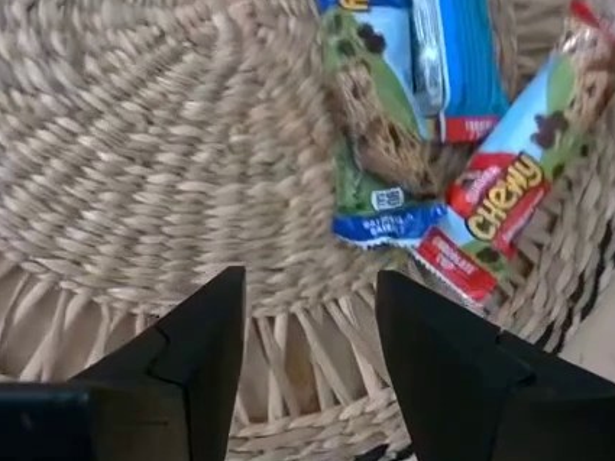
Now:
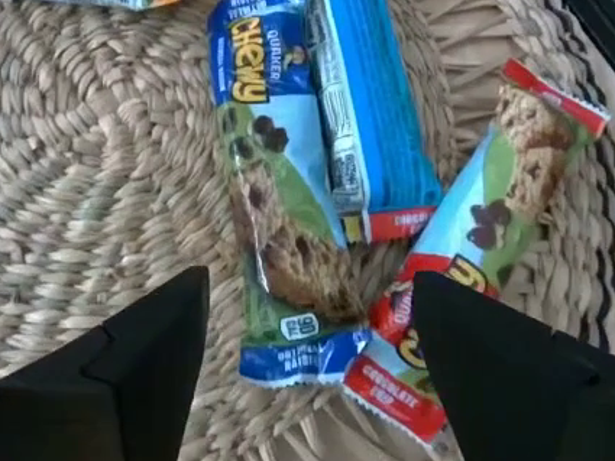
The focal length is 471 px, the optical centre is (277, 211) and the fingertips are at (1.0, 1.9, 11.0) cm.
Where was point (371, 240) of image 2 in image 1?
[444, 139]
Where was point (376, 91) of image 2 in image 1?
[463, 13]
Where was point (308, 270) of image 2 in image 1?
[399, 153]
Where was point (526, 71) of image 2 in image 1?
[587, 9]
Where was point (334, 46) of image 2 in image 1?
out of view
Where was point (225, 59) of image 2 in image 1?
out of view
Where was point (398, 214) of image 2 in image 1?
[469, 120]
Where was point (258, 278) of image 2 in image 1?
[353, 158]
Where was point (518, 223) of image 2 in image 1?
[573, 131]
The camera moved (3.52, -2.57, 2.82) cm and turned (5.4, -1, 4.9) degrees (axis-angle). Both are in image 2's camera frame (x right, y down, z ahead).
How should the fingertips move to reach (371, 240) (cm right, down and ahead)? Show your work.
In image 1: (444, 139)
Lens distortion: small
Corrected for the turn = (444, 139) rotated by (-5.4, 1, -4.9) degrees = (447, 169)
Shift in x = 447 - 371 = 76 px
Pixels from centre = 447 - 277 = 170 px
Depth = (focal length * move right - pixels from centre * move ahead) / shift = (471 * 3.52 - 170 * 2.82) / 76 = (1657.92 - 479.4) / 76 = 1178.52 / 76 = 15.5 cm
Right of the camera = (x - centre x) * depth / focal length = (371 - 277) * 15.5 / 471 = 3.1 cm
Down from the camera = (y - centre y) * depth / focal length = (240 - 211) * 15.5 / 471 = 1.0 cm
From the fingertips = (right, down, depth) - fingertips = (3.1, 1.0, 15.5) - (1.0, 1.9, 11.0) = (2.1, -0.9, 4.5) cm
Between the fingers? no
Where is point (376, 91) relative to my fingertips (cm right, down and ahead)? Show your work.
In image 1: (463, 13)
Lens distortion: small
Corrected for the turn = (463, 13) rotated by (-5.4, 1, -4.9) degrees = (450, 47)
Shift in x = 450 - 376 = 74 px
Pixels from centre = 450 - 277 = 173 px
Depth = (focal length * move right - pixels from centre * move ahead) / shift = (471 * 3.52 - 173 * 2.82) / 74 = (1657.92 - 487.86) / 74 = 1170.06 / 74 = 15.8 cm
Right of the camera = (x - centre x) * depth / focal length = (376 - 277) * 15.8 / 471 = 3.3 cm
Down from the camera = (y - centre y) * depth / focal length = (91 - 211) * 15.8 / 471 = -4.0 cm
From the fingertips = (right, down, depth) - fingertips = (3.3, -4.0, 15.8) - (1.0, 1.9, 11.0) = (2.3, -5.9, 4.8) cm
Between the fingers? no
